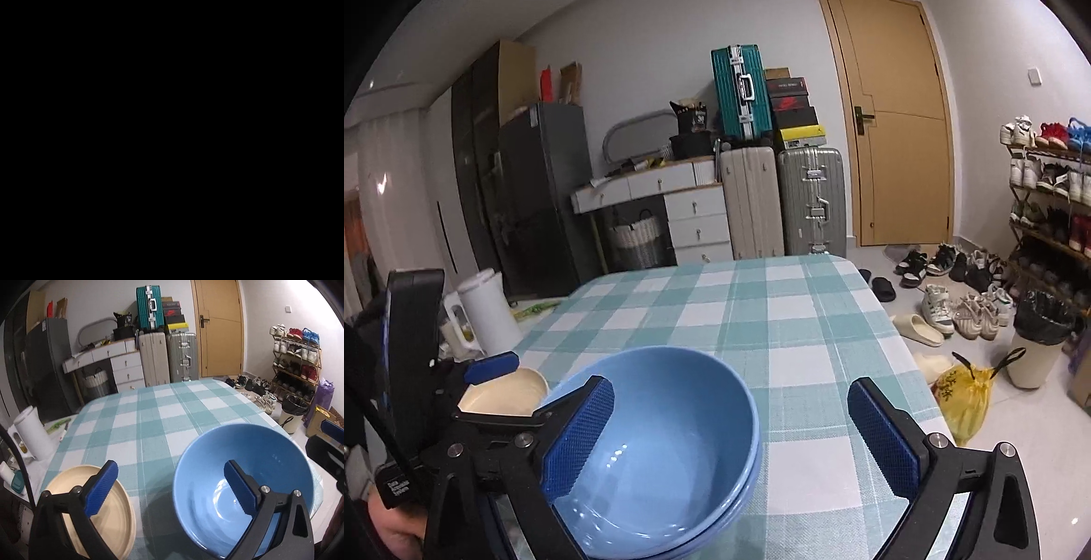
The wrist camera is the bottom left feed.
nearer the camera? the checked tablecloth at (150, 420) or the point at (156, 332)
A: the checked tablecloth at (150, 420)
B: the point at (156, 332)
A: the checked tablecloth at (150, 420)
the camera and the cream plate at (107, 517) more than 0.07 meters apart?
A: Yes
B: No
A: Yes
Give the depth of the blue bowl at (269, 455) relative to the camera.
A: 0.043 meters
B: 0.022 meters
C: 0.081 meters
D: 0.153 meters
D: 0.153 meters
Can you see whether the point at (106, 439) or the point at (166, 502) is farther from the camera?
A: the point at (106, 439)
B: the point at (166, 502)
A: the point at (106, 439)
